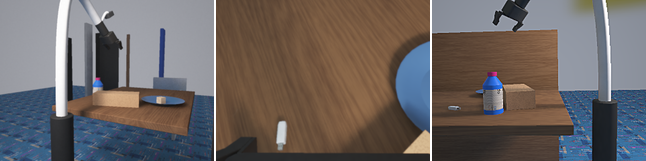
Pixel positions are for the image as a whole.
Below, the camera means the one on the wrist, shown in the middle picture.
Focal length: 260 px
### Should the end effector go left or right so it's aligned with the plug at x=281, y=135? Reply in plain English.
The lateral correction needed for the plug at x=281, y=135 is to the left.

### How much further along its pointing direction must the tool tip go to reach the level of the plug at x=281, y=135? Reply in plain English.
The plug at x=281, y=135 lies ahead of the gripper tips, along the gripper axis, by 30.5 centimetres.

